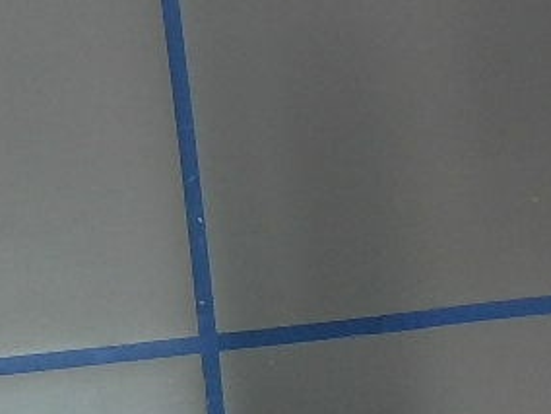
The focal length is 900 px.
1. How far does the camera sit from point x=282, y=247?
20 inches
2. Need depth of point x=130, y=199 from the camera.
20 inches
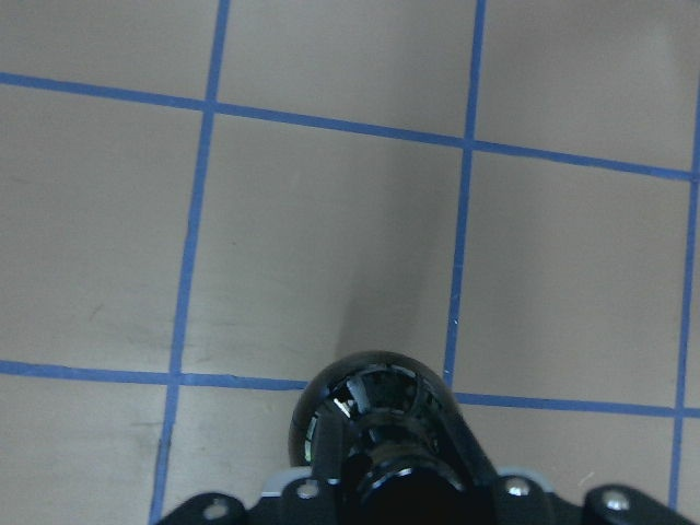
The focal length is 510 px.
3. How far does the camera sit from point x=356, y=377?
9 inches
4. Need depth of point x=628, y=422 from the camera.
19 inches
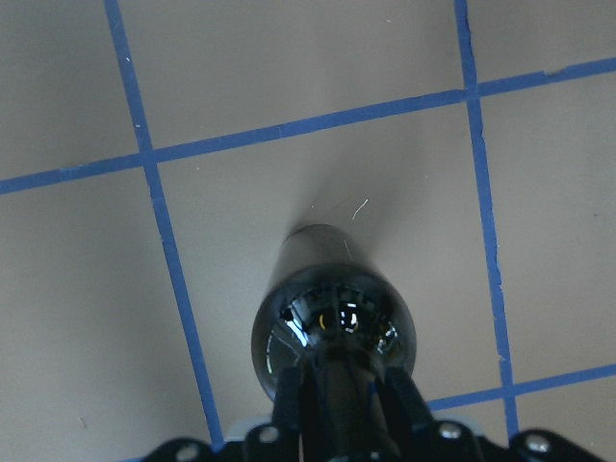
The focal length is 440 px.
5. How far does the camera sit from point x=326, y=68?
12 inches
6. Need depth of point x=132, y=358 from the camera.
14 inches
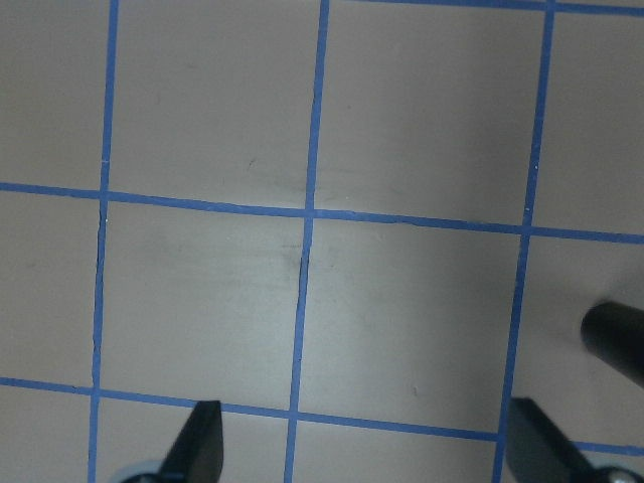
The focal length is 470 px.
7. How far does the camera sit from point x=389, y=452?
21 inches
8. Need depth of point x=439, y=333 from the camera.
21 inches
